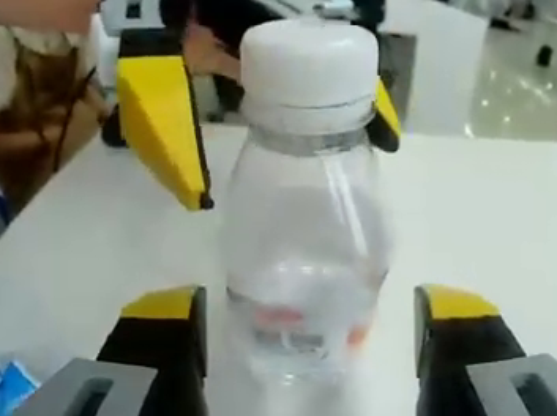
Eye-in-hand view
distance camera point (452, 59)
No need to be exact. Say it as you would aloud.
One hundred fifty-three centimetres.
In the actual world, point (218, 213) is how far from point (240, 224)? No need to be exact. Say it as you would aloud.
Twenty centimetres.
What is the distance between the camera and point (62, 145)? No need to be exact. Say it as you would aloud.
Sixty-one centimetres.
